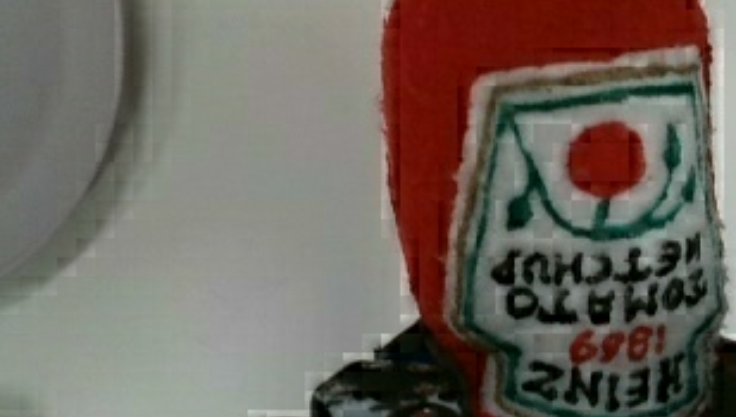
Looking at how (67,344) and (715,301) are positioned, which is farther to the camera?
(67,344)

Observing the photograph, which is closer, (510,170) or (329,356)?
(510,170)

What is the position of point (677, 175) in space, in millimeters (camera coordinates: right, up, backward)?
(54, 6, -124)

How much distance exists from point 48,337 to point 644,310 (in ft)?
0.792

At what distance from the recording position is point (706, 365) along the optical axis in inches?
5.19

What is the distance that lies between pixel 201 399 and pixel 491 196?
19.7 centimetres

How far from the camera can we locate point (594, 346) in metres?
0.127

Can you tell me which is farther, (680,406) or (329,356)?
(329,356)

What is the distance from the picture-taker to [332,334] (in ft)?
0.937

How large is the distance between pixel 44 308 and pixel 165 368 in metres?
0.053

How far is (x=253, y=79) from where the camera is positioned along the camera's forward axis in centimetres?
29.0

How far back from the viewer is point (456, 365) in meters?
0.132

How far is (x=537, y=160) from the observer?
0.123 metres

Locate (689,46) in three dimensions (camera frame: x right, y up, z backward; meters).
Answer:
(0.055, 0.028, -0.122)

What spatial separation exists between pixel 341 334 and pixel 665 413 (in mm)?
168

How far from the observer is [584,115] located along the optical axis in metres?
0.121

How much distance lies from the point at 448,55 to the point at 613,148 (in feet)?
0.105

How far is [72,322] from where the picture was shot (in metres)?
0.293

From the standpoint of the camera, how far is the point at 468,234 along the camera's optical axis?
0.129 m

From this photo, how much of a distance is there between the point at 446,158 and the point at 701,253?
4.9cm

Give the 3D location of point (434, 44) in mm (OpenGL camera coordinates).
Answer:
(11, 28, -124)
